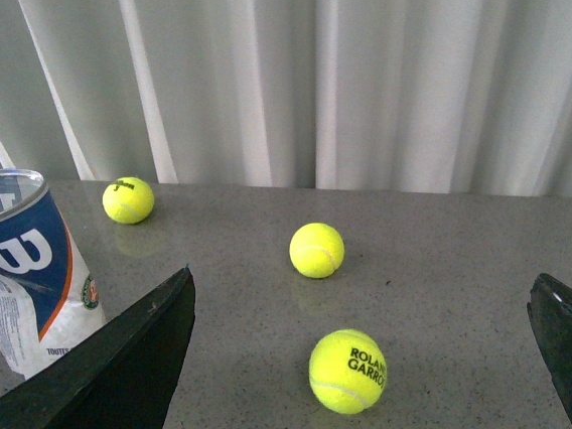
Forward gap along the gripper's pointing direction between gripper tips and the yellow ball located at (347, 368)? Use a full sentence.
The forward distance from the fingertips along the tool axis to the yellow ball located at (347, 368) is 5.3 in.
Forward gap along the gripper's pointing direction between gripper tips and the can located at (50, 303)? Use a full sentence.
The forward distance from the fingertips along the tool axis to the can located at (50, 303) is 5.0 in.
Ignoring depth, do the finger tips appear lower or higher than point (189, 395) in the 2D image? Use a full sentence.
In the 2D image, the finger tips appear higher than point (189, 395).
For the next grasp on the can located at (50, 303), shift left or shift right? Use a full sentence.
To line up with the can located at (50, 303), the gripper must shift left.
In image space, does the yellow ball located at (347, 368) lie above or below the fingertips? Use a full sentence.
The yellow ball located at (347, 368) appears below the fingertips in the frame.
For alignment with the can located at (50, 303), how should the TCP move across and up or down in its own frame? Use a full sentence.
Aligning the claw with the can located at (50, 303) in the end effector's frame takes 7.9 in left and 5.5 in down.
